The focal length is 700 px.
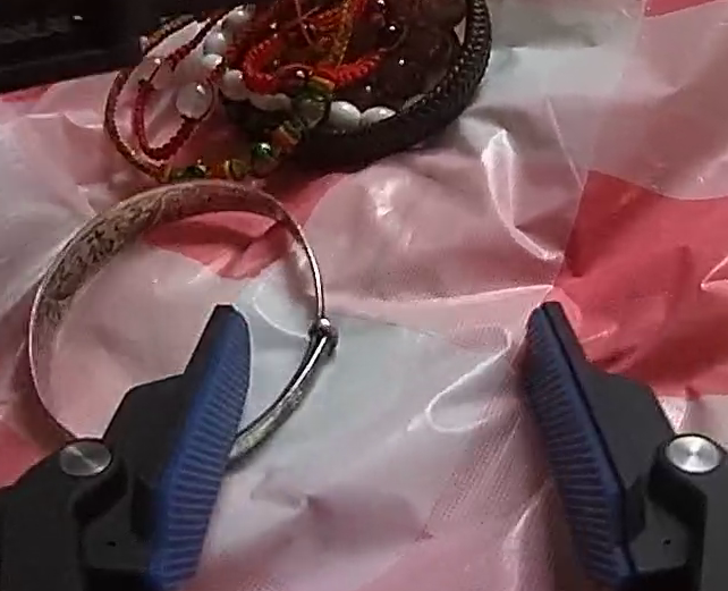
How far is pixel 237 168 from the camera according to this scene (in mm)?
170

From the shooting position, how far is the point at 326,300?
0.468ft

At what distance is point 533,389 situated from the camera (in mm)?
117

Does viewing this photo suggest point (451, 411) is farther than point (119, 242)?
No

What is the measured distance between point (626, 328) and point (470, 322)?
0.030 m

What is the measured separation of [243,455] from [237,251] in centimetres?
5.0

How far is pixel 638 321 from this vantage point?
0.121m

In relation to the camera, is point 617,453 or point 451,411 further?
point 451,411

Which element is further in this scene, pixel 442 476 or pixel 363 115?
pixel 363 115

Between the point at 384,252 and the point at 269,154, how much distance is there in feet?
0.143

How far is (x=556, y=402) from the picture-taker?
104 mm

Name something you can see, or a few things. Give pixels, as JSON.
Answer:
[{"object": "thin engraved silver bangle", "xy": [155, 289]}]

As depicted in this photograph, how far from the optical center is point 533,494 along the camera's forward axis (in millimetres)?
107

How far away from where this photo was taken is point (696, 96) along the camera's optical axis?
146 mm

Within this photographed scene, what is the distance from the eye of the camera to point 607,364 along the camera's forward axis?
119 millimetres

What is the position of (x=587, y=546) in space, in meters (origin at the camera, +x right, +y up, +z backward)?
(0.029, -0.034, -0.085)

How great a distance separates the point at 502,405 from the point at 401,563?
33mm

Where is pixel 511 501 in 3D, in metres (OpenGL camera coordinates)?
(0.023, -0.034, -0.107)
